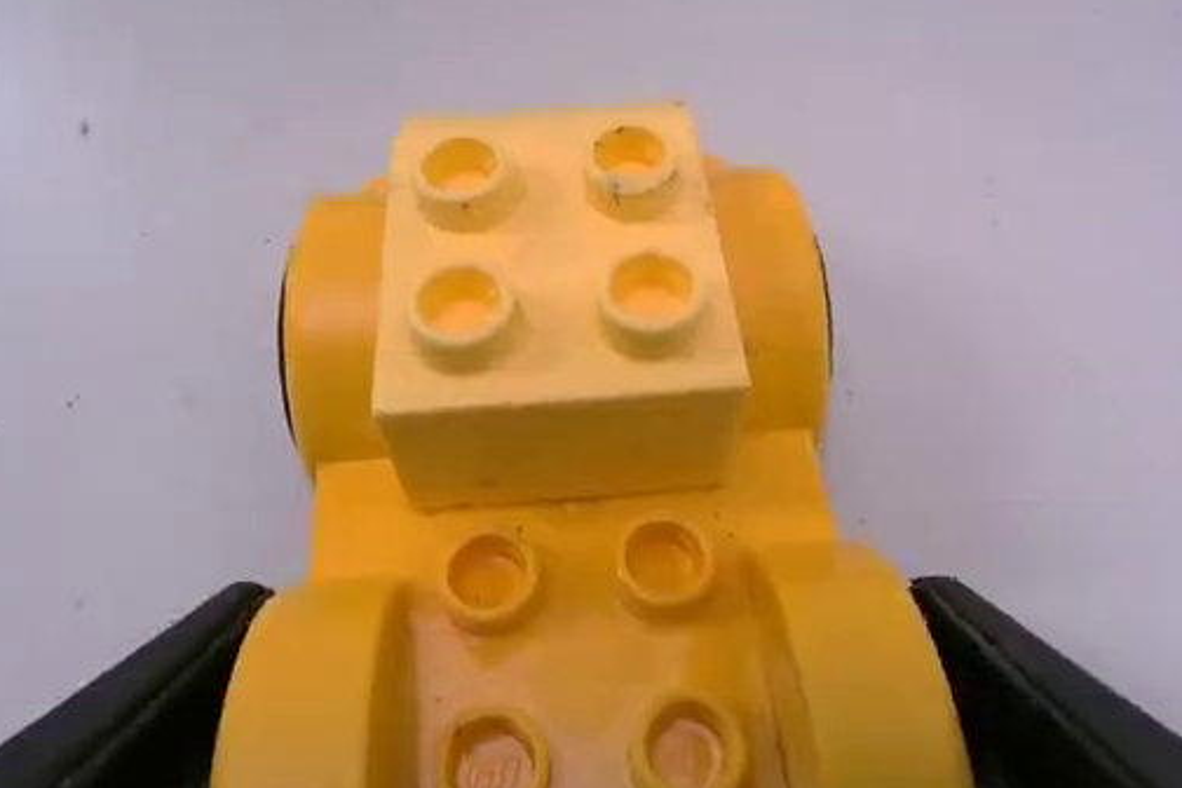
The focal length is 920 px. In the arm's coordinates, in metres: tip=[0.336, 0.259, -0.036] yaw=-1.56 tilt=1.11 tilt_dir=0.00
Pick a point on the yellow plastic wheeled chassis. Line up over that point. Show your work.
Yellow plastic wheeled chassis: pixel (585, 514)
Going straight down, the gripper lands at: (595, 634)
Error right in the picture ≈ -0.001 m
Error up in the picture ≈ 0.005 m
Picture right, in the arm's axes = (cos(yaw), sin(yaw)) = (cos(-1.56), sin(-1.56)) = (0.011, -1.000)
Picture up, in the arm's axes = (-sin(yaw), cos(yaw)) = (1.000, 0.011)
Move = error right · picture right + error up · picture up = -0.001 · (0.011, -1.000) + 0.005 · (1.000, 0.011) = (0.005, 0.001) m
Target = tip + move = (0.336, 0.259) + (0.005, 0.001) = (0.341, 0.260) m
Length of the move = √(0.005² + 0.001²) = 0.005 m
Lined up already (within 0.02 m)? 0.005 < 0.02, so yes
